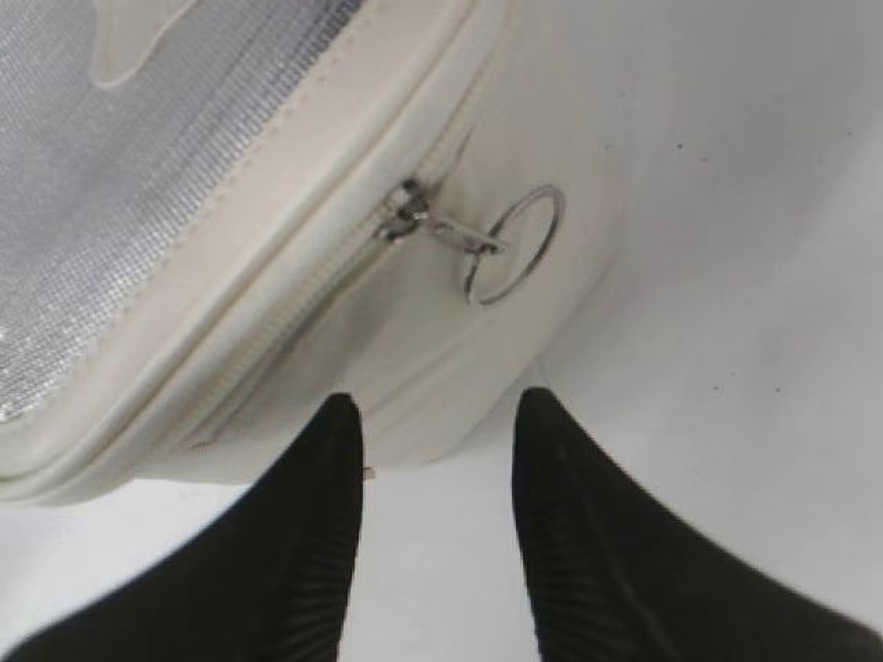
Q: What is the current distance between the fingertips and the bag near (273, 203)?
A: About 5.1 cm.
